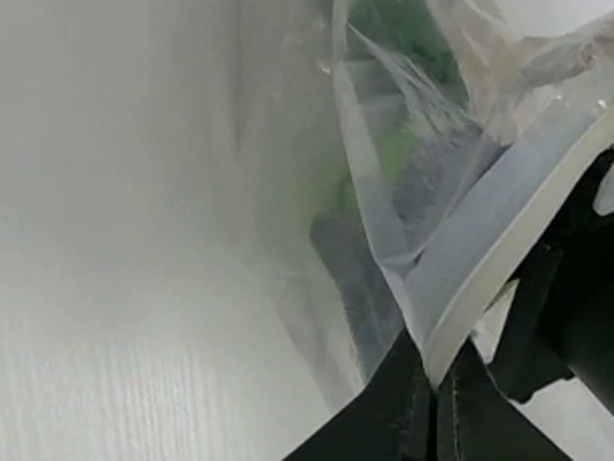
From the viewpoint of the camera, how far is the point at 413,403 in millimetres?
102

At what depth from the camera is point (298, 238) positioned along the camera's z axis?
1.074 ft

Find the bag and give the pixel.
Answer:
[361, 65]

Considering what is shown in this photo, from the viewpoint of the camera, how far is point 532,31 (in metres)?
0.386

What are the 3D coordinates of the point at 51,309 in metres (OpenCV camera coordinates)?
(-0.085, 0.027, 0.280)

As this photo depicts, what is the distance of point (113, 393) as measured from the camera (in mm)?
294

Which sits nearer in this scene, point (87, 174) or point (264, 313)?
point (87, 174)

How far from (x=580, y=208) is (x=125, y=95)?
0.558 ft

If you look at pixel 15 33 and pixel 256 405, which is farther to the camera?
pixel 256 405

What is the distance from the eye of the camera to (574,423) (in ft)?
1.416

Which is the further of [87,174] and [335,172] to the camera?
[335,172]

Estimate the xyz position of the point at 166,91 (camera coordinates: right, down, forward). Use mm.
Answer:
(-49, -50, 293)

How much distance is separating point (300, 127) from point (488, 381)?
0.221 metres

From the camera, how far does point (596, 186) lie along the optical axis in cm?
17.6

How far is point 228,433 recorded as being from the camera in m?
0.320

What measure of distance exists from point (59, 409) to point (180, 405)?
4.4 centimetres

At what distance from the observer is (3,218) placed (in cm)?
26.9

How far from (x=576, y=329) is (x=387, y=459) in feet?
0.436
